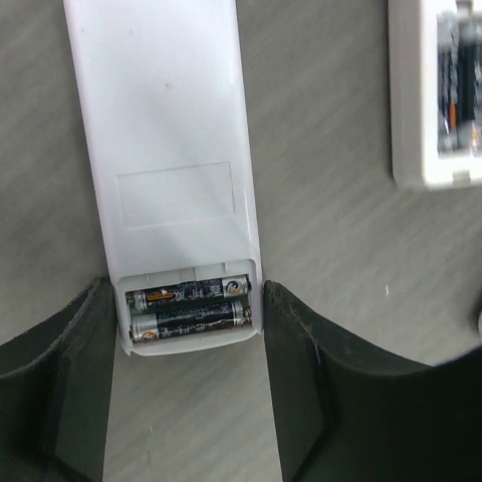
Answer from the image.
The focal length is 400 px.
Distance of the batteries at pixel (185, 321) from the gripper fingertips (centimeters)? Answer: 1.4 centimeters
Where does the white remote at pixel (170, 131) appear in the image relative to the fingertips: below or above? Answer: above
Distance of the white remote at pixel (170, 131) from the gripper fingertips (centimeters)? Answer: 5.9 centimeters
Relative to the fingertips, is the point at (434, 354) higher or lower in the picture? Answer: lower
